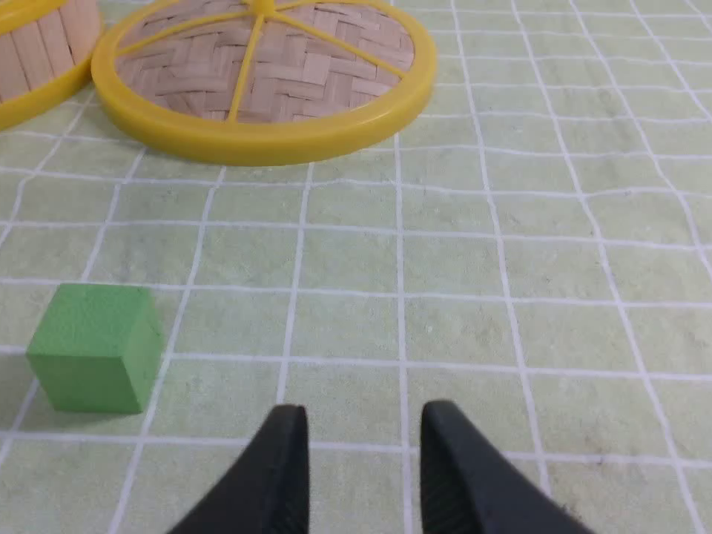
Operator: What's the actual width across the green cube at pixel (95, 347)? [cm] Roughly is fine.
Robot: Maybe 5 centimetres.
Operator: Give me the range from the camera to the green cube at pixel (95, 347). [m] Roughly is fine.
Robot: It's roughly 0.23 metres from the lens.
